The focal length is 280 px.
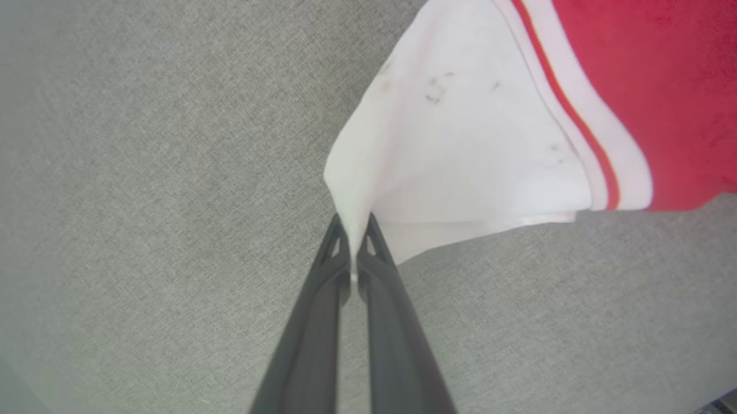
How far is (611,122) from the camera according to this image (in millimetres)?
114

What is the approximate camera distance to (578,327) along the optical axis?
14.0 cm

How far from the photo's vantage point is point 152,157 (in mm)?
153

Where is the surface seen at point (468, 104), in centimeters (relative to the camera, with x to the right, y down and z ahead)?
(4.3, -4.0, 11.8)

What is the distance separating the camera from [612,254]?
0.13 meters

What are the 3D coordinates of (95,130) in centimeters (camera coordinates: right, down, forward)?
(-15.8, -3.9, 15.7)

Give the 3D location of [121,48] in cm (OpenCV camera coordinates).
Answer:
(-13.5, -8.3, 14.9)

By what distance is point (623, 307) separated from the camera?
0.14 meters

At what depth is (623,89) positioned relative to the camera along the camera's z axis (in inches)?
4.46

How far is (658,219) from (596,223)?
3.0 centimetres

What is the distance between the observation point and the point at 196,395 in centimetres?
17.7

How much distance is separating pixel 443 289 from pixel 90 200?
21.2 centimetres

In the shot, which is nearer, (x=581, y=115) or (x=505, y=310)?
(x=581, y=115)

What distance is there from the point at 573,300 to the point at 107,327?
28.1 centimetres

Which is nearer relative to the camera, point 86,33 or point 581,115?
point 581,115

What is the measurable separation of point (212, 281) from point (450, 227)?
134 millimetres

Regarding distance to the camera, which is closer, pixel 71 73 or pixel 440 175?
pixel 440 175

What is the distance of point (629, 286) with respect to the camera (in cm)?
13.4

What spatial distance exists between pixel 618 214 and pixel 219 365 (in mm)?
232

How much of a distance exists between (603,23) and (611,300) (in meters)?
0.13

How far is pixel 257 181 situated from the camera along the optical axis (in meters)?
0.14
